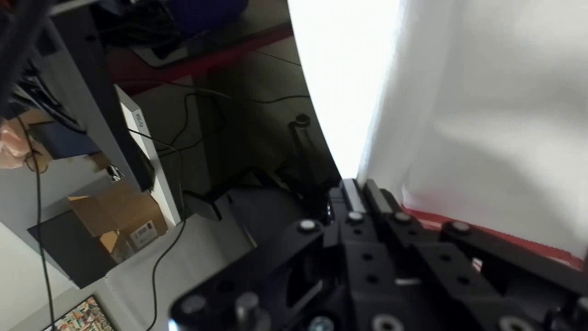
Input: distance from camera to the point at (249, 215), in mm? Return JSON.
Output: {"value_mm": 1317}
Input: The point at (338, 99) is how far from the camera, in mm? Return JSON.
Output: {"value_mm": 310}
Input: Is the point at (116, 105) nearer to the point the photo was taken from than the point at (535, 288)? Return JSON.
Output: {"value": false}
Input: Please compare the point at (441, 276) and the point at (252, 177) and say which is nearer to the camera. Return JSON.
Output: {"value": "point at (441, 276)"}
Input: Estimate how far from the lens the point at (516, 293) is. I need it in mm. Return JSON.
Output: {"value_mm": 108}
Input: distance from the point at (441, 276) to the point at (338, 99), in mm? Return JSON.
Output: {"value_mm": 237}
